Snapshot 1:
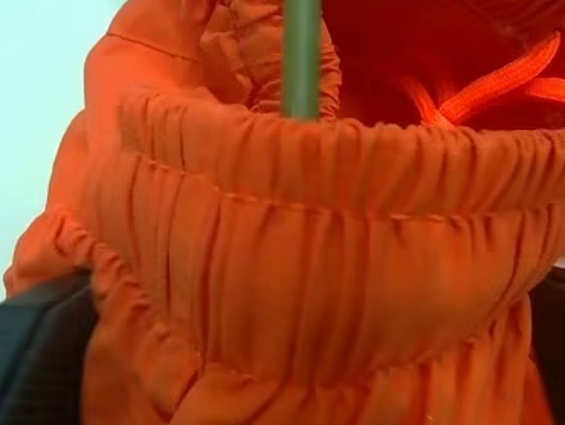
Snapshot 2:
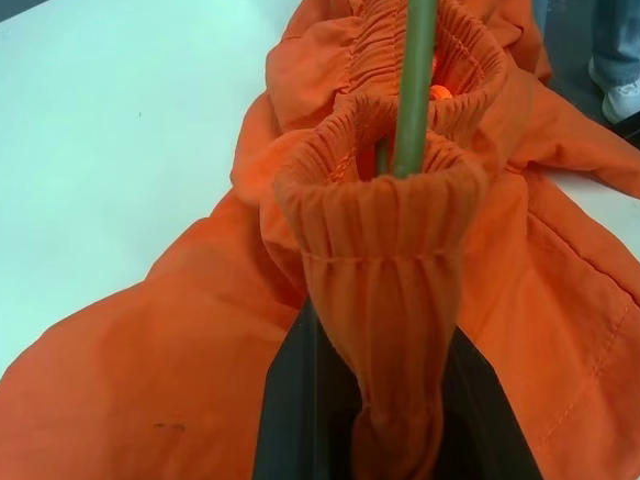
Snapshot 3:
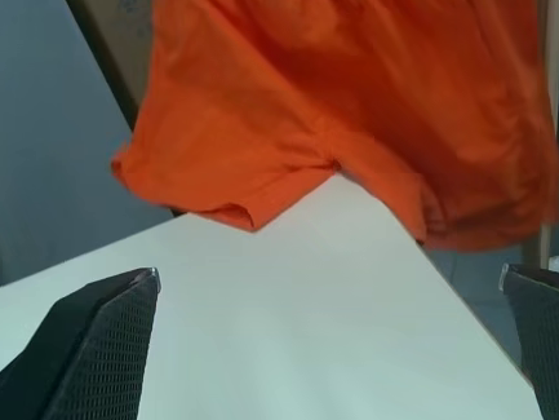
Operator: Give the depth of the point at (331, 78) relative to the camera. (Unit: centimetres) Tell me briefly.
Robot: 47.9 cm.
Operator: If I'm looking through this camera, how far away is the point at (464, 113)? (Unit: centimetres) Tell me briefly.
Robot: Close to 45.6 cm.
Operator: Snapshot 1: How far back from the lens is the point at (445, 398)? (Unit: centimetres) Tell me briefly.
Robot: The camera is 6.5 cm from the point at (445, 398).
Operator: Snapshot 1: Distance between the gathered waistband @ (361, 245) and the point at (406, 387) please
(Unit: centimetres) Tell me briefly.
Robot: Somewhere around 1.7 cm.
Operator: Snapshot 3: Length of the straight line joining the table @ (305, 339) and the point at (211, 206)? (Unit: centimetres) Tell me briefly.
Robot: Around 19.5 cm.
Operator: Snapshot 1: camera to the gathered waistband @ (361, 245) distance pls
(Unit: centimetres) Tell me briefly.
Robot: Maybe 5.9 cm.
